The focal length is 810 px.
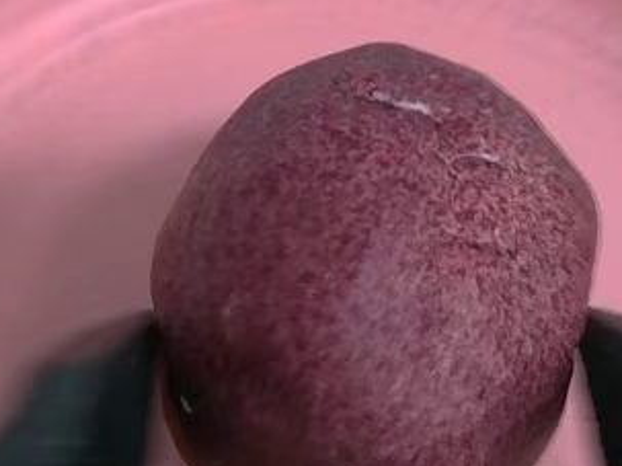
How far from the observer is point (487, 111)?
0.101m

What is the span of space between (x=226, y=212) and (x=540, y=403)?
0.043 metres

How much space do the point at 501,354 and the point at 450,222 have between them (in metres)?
0.016

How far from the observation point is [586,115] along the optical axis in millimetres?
163

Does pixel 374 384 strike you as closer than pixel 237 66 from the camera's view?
Yes

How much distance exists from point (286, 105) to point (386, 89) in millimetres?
12

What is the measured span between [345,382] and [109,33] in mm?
113

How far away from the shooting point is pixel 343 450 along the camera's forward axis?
0.280 ft

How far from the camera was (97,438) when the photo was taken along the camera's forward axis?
7.3 cm

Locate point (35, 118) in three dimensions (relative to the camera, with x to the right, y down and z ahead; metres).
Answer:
(-0.055, -0.023, 0.160)

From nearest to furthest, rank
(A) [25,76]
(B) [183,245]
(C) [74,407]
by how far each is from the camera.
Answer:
(C) [74,407], (B) [183,245], (A) [25,76]

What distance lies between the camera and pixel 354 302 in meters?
0.087

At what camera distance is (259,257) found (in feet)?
0.298

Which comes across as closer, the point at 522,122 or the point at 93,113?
the point at 522,122

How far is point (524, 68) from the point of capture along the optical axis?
17.0 centimetres

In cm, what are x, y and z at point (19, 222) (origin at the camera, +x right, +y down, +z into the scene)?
(-5.4, -0.2, 14.9)

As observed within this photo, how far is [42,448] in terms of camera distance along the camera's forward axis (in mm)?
69

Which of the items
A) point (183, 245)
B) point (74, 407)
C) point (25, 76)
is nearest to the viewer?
point (74, 407)

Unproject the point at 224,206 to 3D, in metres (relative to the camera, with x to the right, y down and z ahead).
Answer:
(-0.010, -0.003, 0.096)

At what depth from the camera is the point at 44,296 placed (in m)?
0.142

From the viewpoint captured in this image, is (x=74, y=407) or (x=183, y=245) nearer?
(x=74, y=407)

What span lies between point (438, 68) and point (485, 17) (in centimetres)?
7.9
